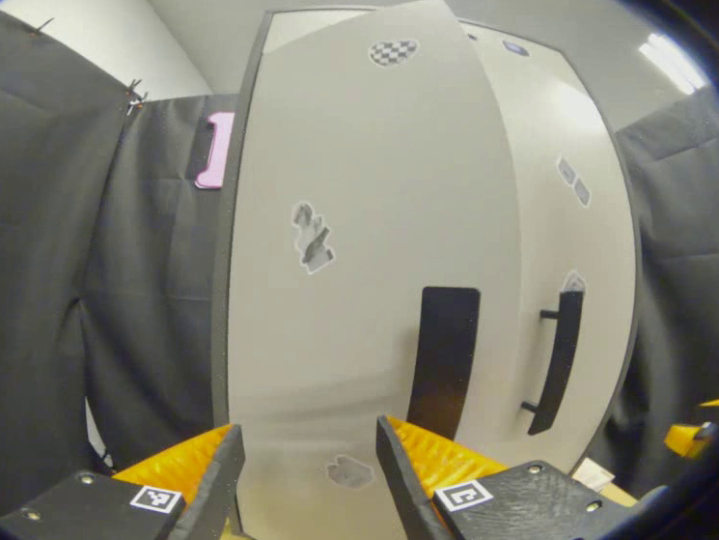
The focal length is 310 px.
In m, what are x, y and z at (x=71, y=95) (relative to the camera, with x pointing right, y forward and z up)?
(-0.917, 0.518, 0.701)

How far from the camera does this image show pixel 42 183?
0.497 metres

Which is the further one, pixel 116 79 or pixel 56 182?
pixel 116 79

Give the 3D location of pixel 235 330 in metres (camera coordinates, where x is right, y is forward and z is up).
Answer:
(-0.129, 0.303, -0.075)

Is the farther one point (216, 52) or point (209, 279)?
point (216, 52)

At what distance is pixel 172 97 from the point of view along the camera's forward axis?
59.21 inches

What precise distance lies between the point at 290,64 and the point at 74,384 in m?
1.071

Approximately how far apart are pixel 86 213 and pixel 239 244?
0.855 metres

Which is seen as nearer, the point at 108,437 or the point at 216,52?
the point at 108,437

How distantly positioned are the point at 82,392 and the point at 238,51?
8.610 ft

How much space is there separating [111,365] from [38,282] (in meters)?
0.374

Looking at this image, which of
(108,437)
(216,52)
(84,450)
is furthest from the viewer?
(216,52)

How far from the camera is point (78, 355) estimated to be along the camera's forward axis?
61.3cm

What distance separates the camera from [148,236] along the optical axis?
2.544ft

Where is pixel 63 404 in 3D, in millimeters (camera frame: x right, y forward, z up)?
(-831, 495, -464)

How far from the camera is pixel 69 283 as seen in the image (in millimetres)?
622

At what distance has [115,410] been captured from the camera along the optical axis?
65.3cm

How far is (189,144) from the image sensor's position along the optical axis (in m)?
0.853

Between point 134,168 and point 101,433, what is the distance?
1070 mm

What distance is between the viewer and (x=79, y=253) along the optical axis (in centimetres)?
66.7

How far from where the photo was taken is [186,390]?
2.404 ft

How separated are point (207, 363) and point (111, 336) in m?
0.331

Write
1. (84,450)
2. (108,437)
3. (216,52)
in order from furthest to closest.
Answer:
(216,52) > (108,437) > (84,450)
